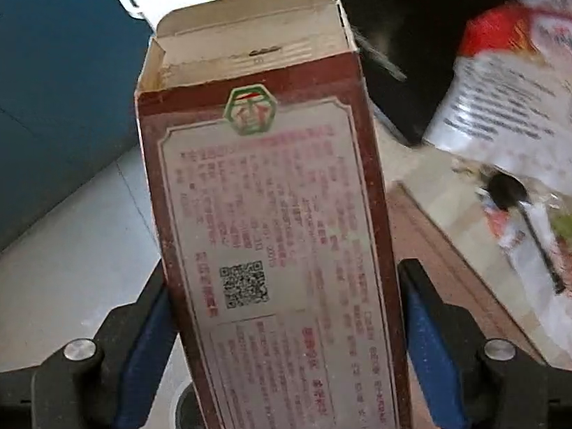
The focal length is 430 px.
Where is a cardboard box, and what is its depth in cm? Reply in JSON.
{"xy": [267, 187], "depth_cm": 10.2}
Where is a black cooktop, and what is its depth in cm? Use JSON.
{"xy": [406, 11], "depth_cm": 38.0}
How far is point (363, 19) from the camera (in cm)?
38.4
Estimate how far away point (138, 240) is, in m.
1.189
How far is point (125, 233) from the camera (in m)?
1.203
